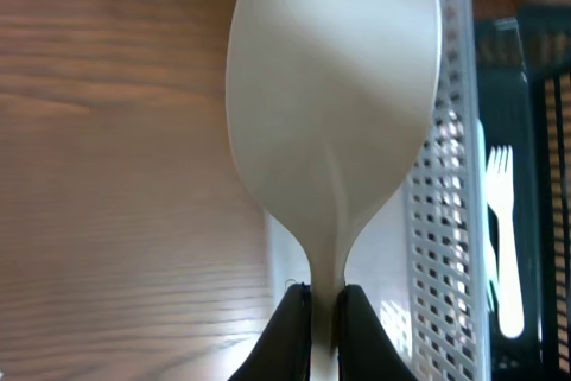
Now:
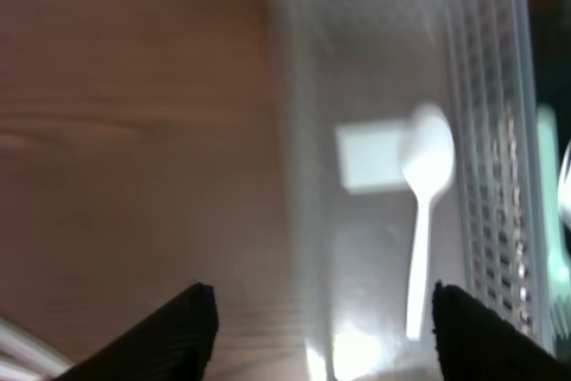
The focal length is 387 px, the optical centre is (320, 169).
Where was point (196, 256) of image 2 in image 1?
[148, 243]
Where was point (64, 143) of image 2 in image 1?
[4, 116]
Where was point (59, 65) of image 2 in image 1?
[4, 33]
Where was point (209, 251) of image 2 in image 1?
[163, 237]
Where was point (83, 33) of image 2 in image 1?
[36, 3]
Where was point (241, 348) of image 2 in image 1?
[191, 337]
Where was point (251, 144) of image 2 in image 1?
[212, 131]
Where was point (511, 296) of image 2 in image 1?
[450, 274]
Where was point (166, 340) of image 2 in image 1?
on the gripper
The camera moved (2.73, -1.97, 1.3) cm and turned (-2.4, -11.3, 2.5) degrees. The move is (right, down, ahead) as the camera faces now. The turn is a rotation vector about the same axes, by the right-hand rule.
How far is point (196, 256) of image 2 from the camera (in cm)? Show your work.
Same point in image 1: (148, 243)
Lens distortion: small
Without the rotation = (148, 243) rotated by (2.4, 11.3, -2.5) degrees = (237, 228)
Shift in x = 237 - 196 = 41 px
Pixels from centre = 237 - 320 = -83 px
Depth = (focal length * move right - pixels from centre * move ahead) / shift = (387 * 2.73 - (-83) * 1.3) / 41 = (1056.51 - (-107.9)) / 41 = 1164.41 / 41 = 28.4 cm
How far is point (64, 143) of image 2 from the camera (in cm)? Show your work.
Same point in image 1: (4, 116)
Lens distortion: small
Without the rotation = (4, 116) rotated by (2.4, 11.3, -2.5) degrees = (112, 118)
Shift in x = 112 - 64 = 48 px
Pixels from centre = 112 - 320 = -208 px
Depth = (focal length * move right - pixels from centre * move ahead) / shift = (387 * 2.73 - (-208) * 1.3) / 48 = (1056.51 - (-270.4)) / 48 = 1326.91 / 48 = 27.6 cm
